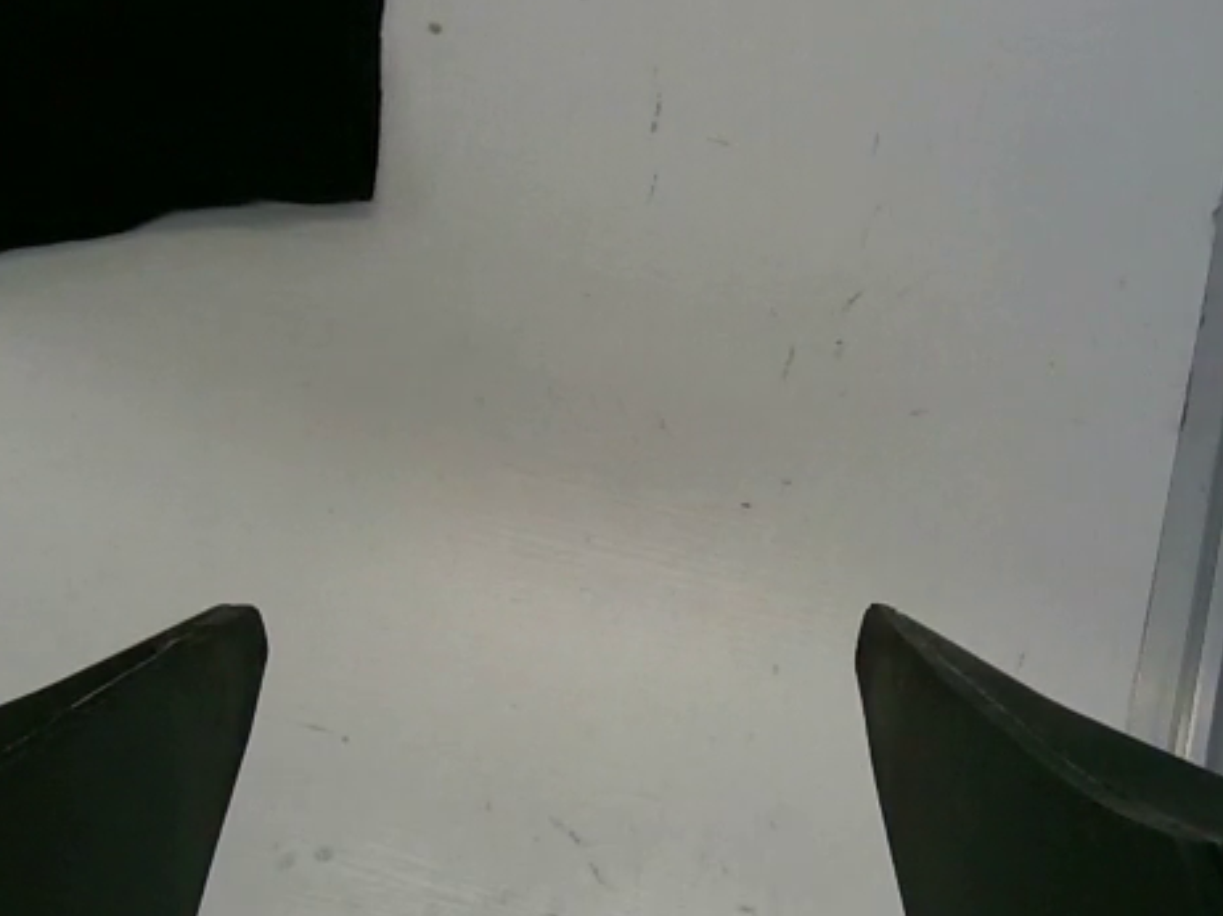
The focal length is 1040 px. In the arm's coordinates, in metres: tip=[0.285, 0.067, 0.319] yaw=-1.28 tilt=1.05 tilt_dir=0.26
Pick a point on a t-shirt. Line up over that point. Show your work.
T-shirt: pixel (70, 54)
Going straight down, the gripper lands at: (551, 673)
Gap right in the image ≈ -0.217 m
Gap up in the image ≈ 0.266 m
Image right, in the arm's axes = (cos(yaw), sin(yaw)) = (cos(-1.28), sin(-1.28)) = (0.287, -0.958)
Image up, in the arm's axes = (-sin(yaw), cos(yaw)) = (0.958, 0.287)
Move = gap right × image right + gap up × image up = -0.217 × (0.287, -0.958) + 0.266 × (0.958, 0.287) = (0.193, 0.284) m
Target = tip + move = (0.285, 0.067) + (0.193, 0.284) = (0.478, 0.351) m
Distance to move = √(0.193² + 0.284²) = 0.343 m
Already lined up (within 0.02 m)? 0.343 ≥ 0.02, so no
